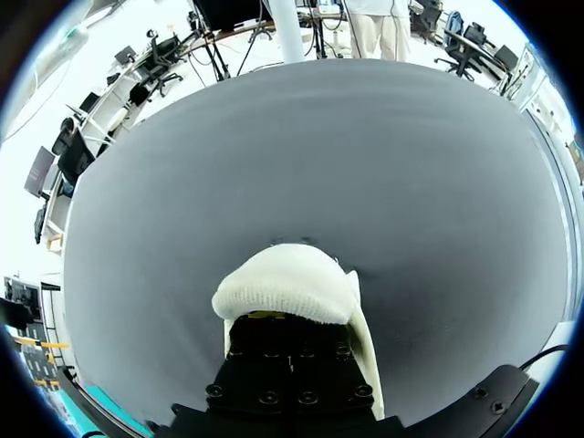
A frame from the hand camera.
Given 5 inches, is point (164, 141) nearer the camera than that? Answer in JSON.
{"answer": false}
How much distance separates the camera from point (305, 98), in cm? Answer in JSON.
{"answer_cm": 23.3}
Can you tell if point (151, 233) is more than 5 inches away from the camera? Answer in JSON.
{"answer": true}
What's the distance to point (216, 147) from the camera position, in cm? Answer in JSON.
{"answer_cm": 22.9}
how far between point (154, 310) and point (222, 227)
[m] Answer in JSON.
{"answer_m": 0.142}
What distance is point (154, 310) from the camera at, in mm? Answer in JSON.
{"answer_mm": 176}
